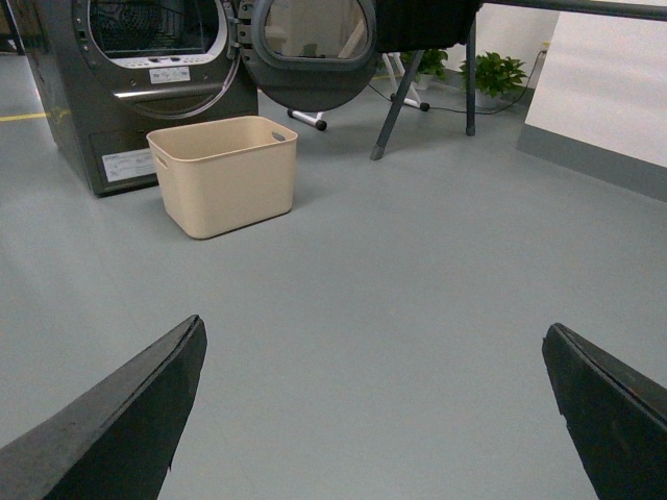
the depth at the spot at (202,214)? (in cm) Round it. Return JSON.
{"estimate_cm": 109}
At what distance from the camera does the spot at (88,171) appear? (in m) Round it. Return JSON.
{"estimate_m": 1.18}
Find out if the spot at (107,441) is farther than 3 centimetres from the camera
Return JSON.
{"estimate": true}
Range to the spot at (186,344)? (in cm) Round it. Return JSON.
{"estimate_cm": 9}
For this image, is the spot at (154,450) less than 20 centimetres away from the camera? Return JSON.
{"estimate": true}
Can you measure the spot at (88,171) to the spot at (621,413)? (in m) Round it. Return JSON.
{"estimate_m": 1.37}
